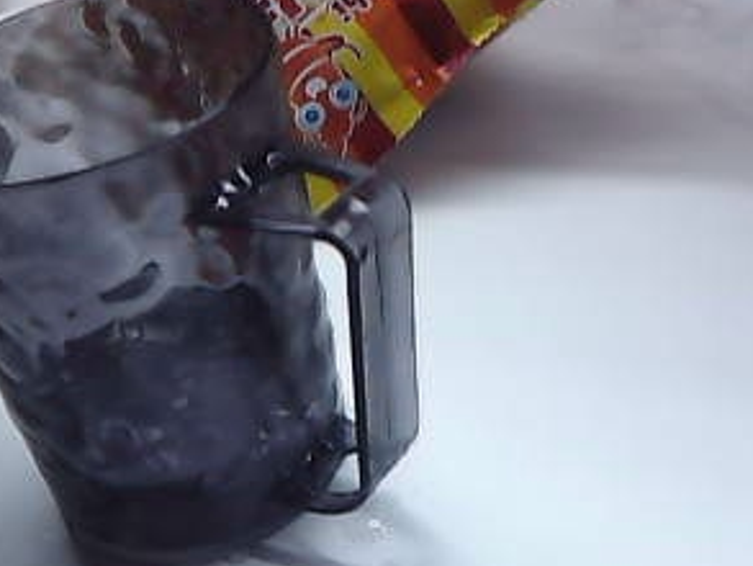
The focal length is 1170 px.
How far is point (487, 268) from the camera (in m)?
0.31
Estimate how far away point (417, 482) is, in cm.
25.9
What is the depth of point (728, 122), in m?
0.33
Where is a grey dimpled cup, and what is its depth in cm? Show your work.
Pixel: (163, 420)
Edges: (48, 7), (314, 509)
Apparent size = √((314 − 48)² + (509 − 7)²) = 568 px
Physical size ≈ 12.0 cm
Distance from the camera = focal length × physical size / apparent size = 1170 × 12.0 / 568 = 24.7 cm
